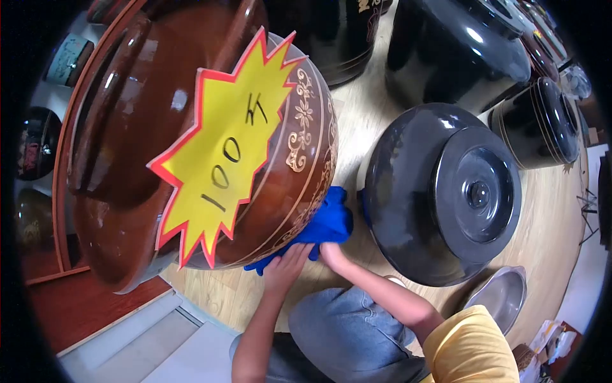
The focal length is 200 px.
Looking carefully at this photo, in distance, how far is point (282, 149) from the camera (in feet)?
0.602

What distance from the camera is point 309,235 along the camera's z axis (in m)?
0.330

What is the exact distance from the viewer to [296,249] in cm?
33.6

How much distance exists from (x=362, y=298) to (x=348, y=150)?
390 mm

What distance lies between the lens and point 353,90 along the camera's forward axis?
0.528m

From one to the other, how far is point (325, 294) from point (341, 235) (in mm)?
110

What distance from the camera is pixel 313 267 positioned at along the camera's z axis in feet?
1.833

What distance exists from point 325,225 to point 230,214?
218mm

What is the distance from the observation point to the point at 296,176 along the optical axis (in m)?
0.207

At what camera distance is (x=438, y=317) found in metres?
0.255

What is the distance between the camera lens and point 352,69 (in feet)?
1.542

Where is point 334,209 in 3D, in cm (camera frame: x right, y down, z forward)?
(3.6, 1.4, 35.1)

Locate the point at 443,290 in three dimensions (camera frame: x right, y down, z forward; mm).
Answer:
(431, 297, 503)

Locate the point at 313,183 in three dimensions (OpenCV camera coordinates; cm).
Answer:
(-0.1, -2.2, 23.4)

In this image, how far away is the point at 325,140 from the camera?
0.231 m
